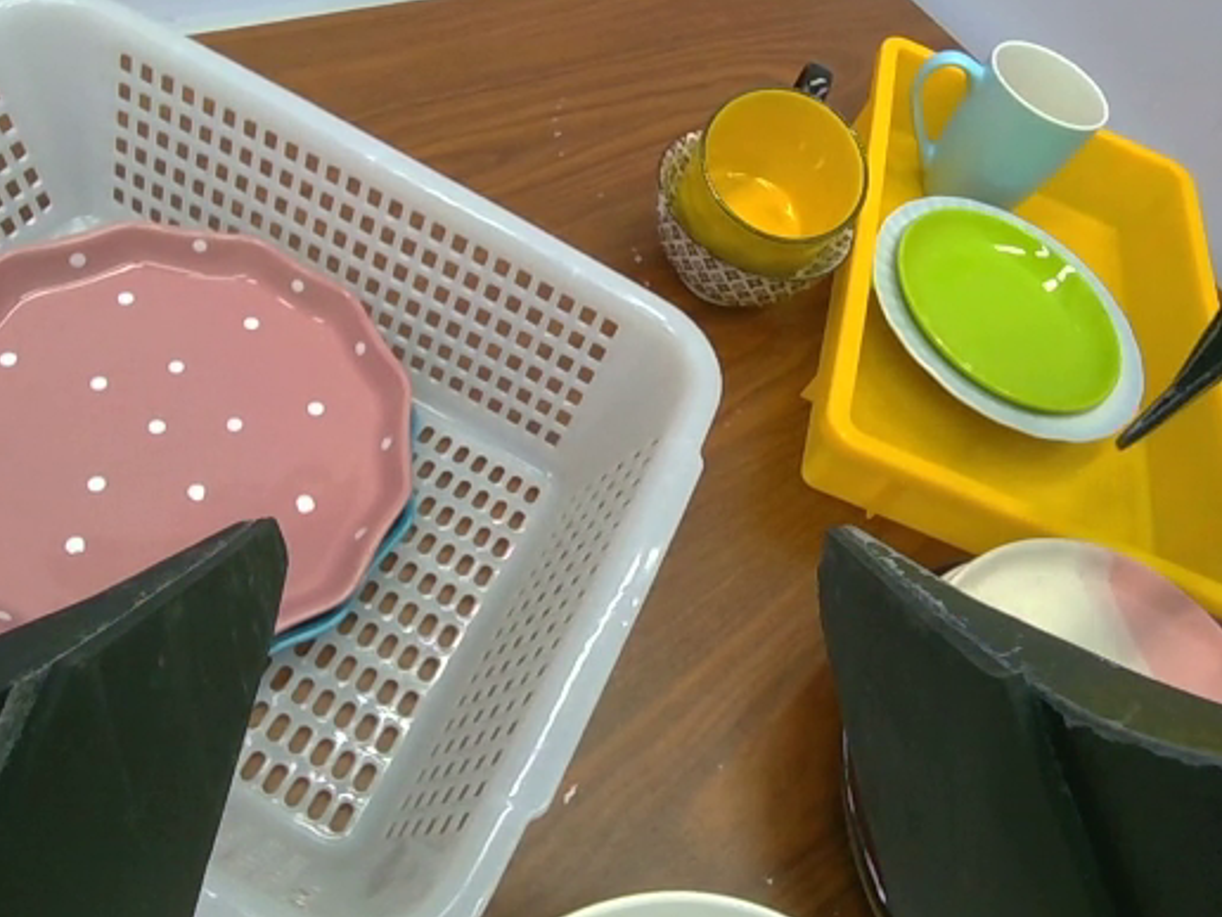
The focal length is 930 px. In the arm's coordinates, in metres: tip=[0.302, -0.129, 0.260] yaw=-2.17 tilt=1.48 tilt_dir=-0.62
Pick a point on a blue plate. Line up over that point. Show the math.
Blue plate: at (337, 610)
Spot straight below the gripper: (424, 808)
Offset right in the image ≈ -0.039 m
Offset up in the image ≈ 0.074 m
Image right, in the arm's axes = (cos(yaw), sin(yaw)) = (cos(-2.17), sin(-2.17)) = (-0.564, -0.826)
Image up, in the arm's axes = (-sin(yaw), cos(yaw)) = (0.826, -0.564)
Move = offset right × image right + offset up × image up = -0.039 × (-0.564, -0.826) + 0.074 × (0.826, -0.564) = (0.083, -0.010) m
New position = tip + move = (0.302, -0.129) + (0.083, -0.010) = (0.385, -0.139) m
Length of the move = √(0.083² + (-0.010)²) = 0.084 m
Lined up before the move (within 0.02 m)? 0.084 ≥ 0.02, so no
